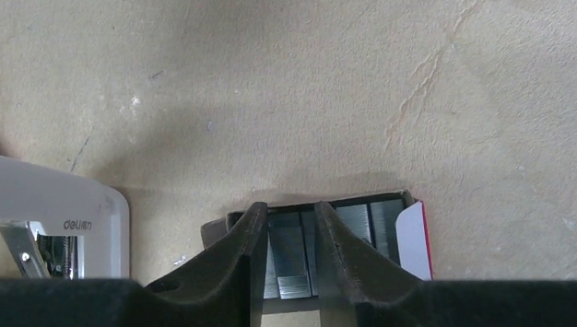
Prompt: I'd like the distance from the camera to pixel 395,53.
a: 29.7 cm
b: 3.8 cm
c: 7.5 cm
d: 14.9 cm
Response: d

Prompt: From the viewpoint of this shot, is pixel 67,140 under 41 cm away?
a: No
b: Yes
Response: b

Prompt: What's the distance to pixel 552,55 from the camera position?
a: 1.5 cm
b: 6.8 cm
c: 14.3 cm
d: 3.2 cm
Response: c

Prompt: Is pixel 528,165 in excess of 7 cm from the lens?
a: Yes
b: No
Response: a

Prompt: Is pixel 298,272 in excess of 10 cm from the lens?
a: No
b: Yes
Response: b

